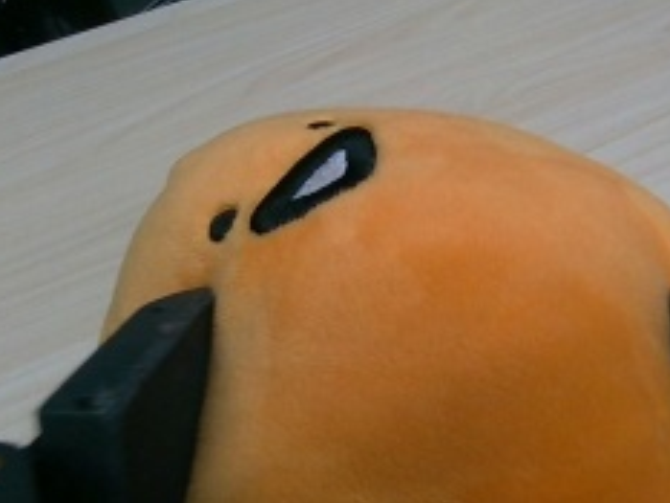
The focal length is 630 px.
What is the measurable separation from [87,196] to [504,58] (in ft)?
0.635

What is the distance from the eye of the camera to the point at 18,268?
9.73 inches

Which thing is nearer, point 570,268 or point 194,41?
point 570,268

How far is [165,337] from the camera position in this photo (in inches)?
3.09

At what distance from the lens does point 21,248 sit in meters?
0.255

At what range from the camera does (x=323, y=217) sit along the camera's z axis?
93 mm

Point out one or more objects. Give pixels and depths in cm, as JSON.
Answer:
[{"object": "plush toy", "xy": [424, 228], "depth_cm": 8.7}]

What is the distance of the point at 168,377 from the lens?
0.245 ft

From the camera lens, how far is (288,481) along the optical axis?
77 mm

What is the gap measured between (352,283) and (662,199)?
0.571 feet

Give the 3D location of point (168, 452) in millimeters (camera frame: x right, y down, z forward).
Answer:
(-20, 24, 75)

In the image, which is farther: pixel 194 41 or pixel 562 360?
pixel 194 41

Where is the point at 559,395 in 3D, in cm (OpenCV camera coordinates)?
(2.9, 1.8, 7.7)

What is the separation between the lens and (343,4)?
0.347 m

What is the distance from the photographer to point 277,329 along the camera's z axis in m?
0.087

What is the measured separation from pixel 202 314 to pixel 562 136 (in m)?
0.199

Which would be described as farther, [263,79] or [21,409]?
[263,79]

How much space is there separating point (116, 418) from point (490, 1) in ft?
1.044
